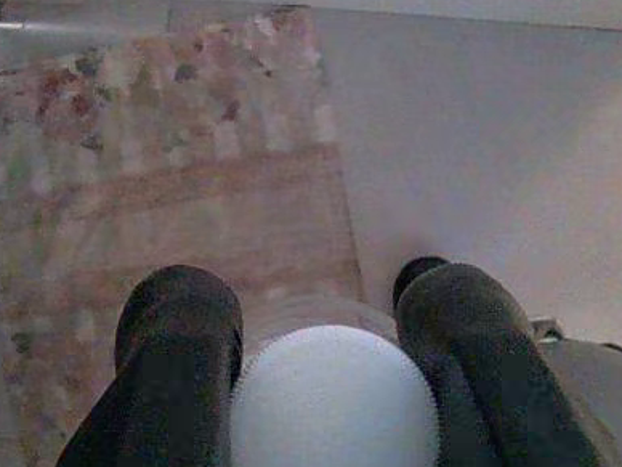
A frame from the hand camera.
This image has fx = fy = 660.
Q: From this vantage point, how far off is the round white cap seen at column 332, row 430?
A: Maybe 79 mm.
Q: For the surface at column 531, row 265 and the surface at column 534, row 374, which is farther from the camera?
A: Probably the surface at column 531, row 265.
Q: What is the depth value of the surface at column 492, row 454?
A: Roughly 67 mm.
Q: Which is closer to the camera if you compare the surface at column 164, row 174 and the surface at column 222, row 382?
A: I'd say the surface at column 222, row 382.
